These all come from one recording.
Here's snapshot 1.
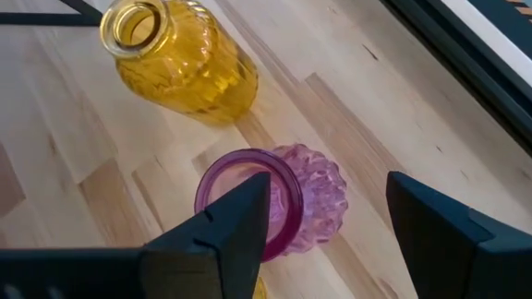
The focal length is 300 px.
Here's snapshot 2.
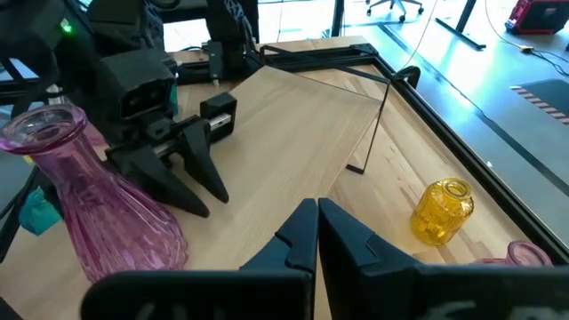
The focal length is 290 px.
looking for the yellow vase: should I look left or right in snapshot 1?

left

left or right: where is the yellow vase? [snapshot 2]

right

